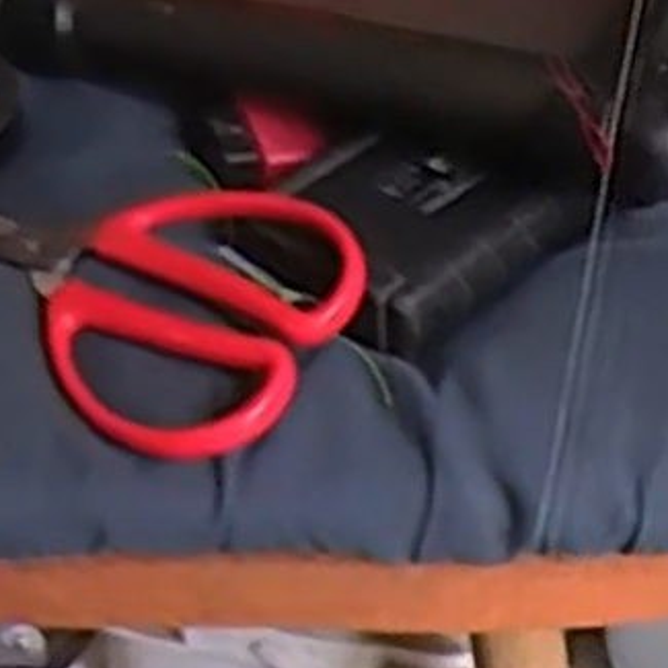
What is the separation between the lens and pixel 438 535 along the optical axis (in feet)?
1.69

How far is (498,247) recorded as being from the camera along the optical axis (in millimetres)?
557

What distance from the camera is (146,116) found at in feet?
2.08

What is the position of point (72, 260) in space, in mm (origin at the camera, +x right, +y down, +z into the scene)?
(-89, -25, 563)

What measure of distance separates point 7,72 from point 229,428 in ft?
0.65

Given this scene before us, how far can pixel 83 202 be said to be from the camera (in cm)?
62.2

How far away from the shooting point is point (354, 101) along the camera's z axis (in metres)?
0.62

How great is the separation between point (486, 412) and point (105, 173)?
195 mm

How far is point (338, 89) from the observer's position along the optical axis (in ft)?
2.05

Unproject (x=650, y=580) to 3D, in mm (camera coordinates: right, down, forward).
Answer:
(104, 81, 536)

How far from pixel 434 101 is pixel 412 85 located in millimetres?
11

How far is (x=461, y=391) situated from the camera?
52.6cm

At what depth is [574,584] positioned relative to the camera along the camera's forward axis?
53.7 cm

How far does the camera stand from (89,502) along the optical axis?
0.51 metres

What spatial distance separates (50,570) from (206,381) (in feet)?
0.25

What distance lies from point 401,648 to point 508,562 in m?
0.23

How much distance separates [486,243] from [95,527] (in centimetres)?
16.2

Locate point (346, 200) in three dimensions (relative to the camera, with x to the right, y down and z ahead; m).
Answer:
(0.004, -0.047, 0.574)
